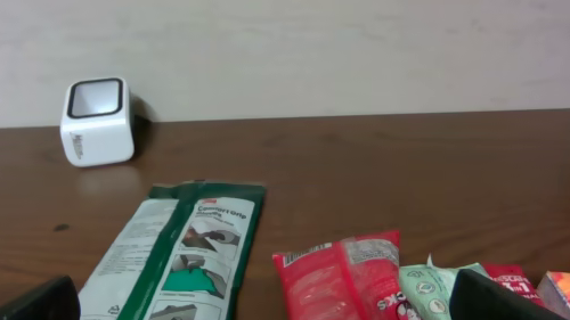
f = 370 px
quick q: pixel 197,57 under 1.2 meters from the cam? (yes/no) Yes.
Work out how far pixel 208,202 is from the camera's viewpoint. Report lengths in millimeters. I'd say 381 millimeters.
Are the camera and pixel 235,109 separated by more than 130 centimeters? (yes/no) No.
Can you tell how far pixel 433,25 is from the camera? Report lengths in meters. 0.546 meters or so.
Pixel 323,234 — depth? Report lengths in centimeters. 36.5 centimeters, roughly.
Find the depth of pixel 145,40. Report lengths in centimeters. It's 53.2 centimeters away.
